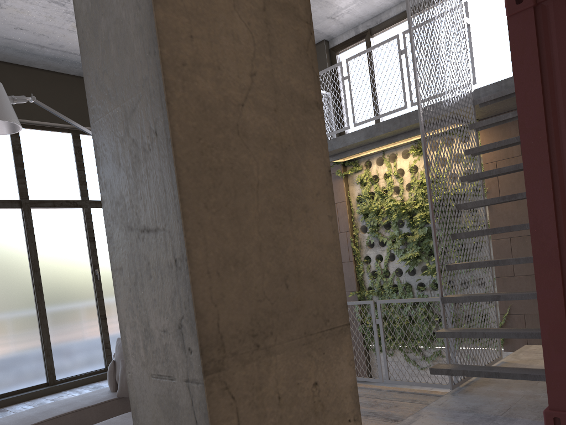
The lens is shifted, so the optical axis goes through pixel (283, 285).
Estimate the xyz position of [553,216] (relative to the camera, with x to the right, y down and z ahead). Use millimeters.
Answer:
(1768, -451, 3173)

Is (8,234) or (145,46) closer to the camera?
(145,46)

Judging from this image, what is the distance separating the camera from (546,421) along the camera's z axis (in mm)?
3329

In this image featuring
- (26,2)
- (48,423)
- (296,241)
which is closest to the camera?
(296,241)

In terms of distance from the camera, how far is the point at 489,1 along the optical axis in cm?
631

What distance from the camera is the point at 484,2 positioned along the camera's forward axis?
20.9ft

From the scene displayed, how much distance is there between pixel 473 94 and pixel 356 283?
3506 millimetres

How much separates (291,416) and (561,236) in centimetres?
276

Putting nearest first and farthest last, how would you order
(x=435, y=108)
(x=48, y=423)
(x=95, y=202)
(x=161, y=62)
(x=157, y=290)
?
(x=161, y=62) < (x=157, y=290) < (x=48, y=423) < (x=435, y=108) < (x=95, y=202)

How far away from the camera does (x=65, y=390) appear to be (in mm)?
7693

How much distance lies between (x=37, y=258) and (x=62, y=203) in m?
1.01

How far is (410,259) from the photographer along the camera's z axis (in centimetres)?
736

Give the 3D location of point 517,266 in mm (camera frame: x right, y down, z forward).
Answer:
(3027, -248, 6268)

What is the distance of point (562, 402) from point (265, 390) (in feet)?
9.58

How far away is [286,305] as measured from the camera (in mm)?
1203

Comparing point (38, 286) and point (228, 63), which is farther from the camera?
point (38, 286)

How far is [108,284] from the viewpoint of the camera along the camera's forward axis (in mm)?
8534

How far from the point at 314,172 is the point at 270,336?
0.47 metres

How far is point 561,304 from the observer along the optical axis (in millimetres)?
3199

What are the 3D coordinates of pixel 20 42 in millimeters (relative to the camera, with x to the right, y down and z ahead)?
(-3721, -3440, 6863)

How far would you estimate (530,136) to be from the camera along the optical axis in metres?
3.21

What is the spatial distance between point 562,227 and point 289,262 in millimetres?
2672

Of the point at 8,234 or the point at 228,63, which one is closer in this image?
the point at 228,63
